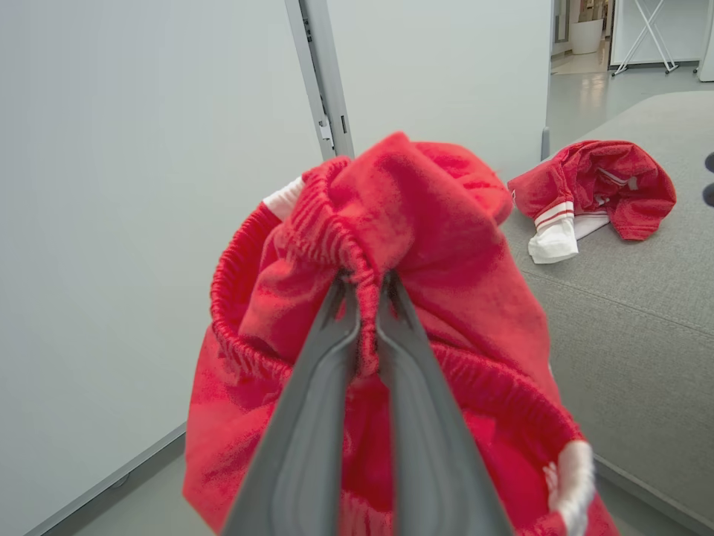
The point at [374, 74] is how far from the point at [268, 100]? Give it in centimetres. roughly 26.4 cm
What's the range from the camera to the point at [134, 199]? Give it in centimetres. roughly 52.5 cm
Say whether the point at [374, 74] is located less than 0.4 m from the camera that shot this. no
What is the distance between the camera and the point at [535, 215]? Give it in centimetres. roughly 47.1 cm
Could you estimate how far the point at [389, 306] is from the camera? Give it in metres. roughly 0.085 m
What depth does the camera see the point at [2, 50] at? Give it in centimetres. roughly 38.3 cm
